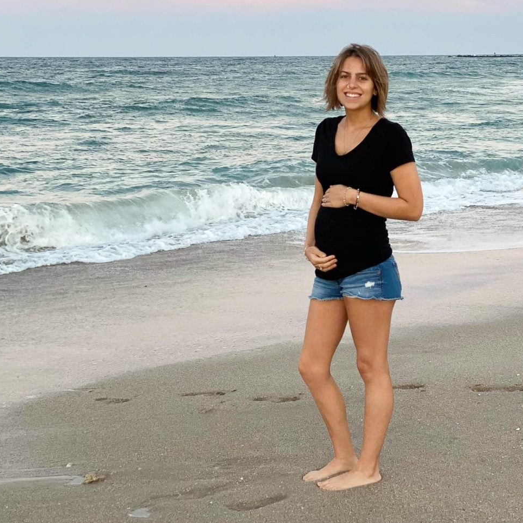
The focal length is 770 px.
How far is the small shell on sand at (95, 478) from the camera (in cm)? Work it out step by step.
Edges: (82, 481), (106, 476)
Actual size: about 10.0 cm
Size in pixels = sqrt((106 - 82)^2 + (481 - 476)^2) = 25 px
Distance = focal length * actual size / size in pixels = 770 * 10.0 / 25 = 308.0 cm
